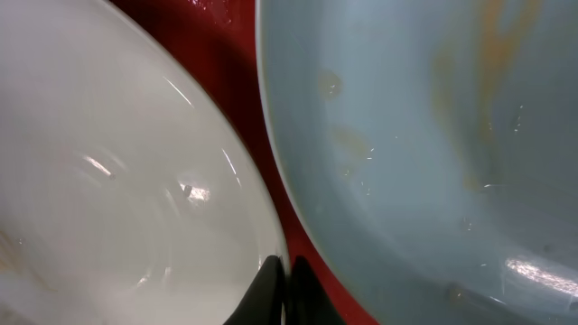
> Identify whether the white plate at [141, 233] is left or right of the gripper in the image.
left
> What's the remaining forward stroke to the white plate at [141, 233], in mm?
24
